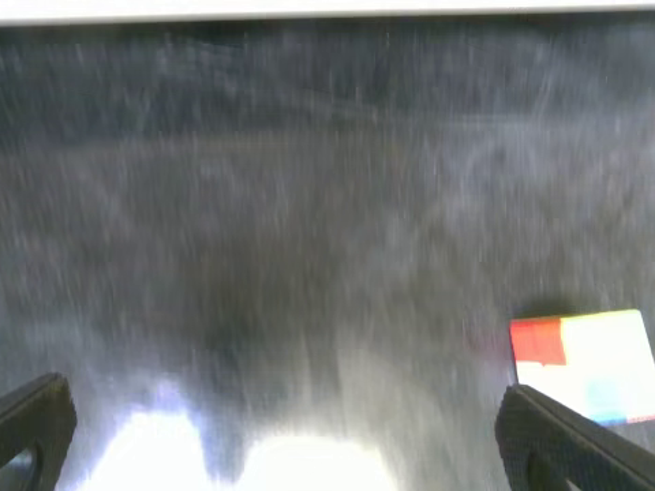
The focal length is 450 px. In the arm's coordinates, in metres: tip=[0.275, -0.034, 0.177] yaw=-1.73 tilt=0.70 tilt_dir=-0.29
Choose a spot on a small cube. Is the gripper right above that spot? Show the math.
Small cube: at (586, 367)
Where the gripper would land: (254, 355)
Gap right in the image ≈ 0.187 m
Gap up in the image ≈ -0.001 m
Image right, in the arm's axes = (cos(yaw), sin(yaw)) = (cos(-1.73), sin(-1.73)) = (-0.159, -0.987)
Image up, in the arm's axes = (-sin(yaw), cos(yaw)) = (0.987, -0.159)
Move = gap right × image right + gap up × image up = 0.187 × (-0.159, -0.987) + (-0.001) × (0.987, -0.159) = (-0.031, -0.184) m
Target = tip + move = (0.275, -0.034) + (-0.031, -0.184) = (0.244, -0.218) m
Length of the move = √((-0.031)² + (-0.184)²) = 0.187 m
Lined up (within 0.02 m)? 0.187 ≥ 0.02, so no
